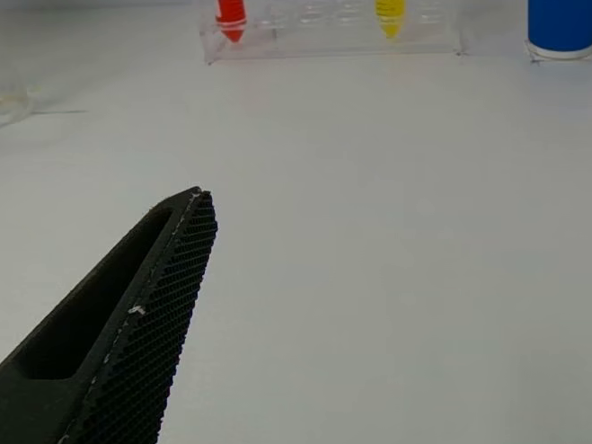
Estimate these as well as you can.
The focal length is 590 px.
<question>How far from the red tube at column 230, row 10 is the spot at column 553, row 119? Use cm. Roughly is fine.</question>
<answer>About 30 cm</answer>
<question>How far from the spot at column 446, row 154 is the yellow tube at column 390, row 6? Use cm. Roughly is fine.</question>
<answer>About 19 cm</answer>
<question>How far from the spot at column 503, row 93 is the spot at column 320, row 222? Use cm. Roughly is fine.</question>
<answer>About 21 cm</answer>
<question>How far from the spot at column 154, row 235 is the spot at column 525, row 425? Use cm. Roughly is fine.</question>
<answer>About 18 cm</answer>
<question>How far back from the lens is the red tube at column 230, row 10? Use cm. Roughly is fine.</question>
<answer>About 54 cm</answer>
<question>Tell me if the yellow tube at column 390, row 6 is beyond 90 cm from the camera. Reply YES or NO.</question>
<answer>NO</answer>
